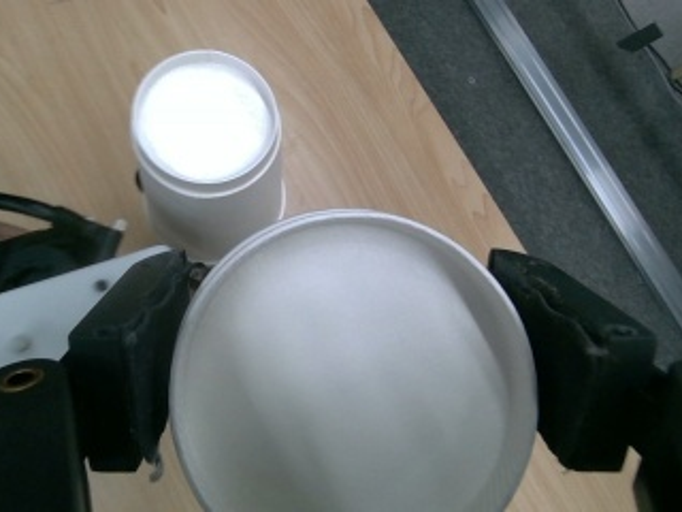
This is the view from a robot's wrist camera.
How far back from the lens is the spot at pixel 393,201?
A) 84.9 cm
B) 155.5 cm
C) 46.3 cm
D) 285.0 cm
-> C
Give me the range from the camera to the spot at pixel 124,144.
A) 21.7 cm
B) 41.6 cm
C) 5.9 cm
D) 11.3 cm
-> B
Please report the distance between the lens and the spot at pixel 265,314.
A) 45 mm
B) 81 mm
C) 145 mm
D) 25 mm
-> B
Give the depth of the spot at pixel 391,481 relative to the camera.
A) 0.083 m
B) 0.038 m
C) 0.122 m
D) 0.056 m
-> A
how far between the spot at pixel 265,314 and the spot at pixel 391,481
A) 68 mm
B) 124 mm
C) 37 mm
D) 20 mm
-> C
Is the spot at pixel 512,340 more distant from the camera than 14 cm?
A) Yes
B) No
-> B
